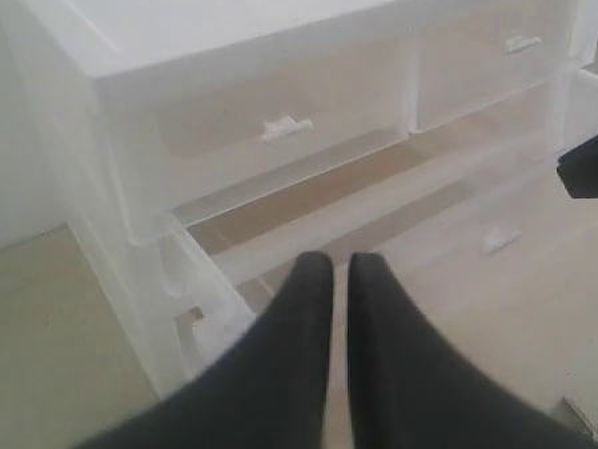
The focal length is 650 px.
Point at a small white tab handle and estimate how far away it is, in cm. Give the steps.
Pixel: (281, 128)
Endpoints: (264, 133), (309, 118)
Size in the image = √((309 - 264)² + (133 - 118)²) = 47 px
Actual size ≈ 2.7 cm
Depth = focal length · actual size / size in the image = 650 · 2.7 / 47 = 37.3 cm
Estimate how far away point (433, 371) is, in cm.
7.6
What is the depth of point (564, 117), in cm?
53.2
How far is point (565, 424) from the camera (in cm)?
39.1
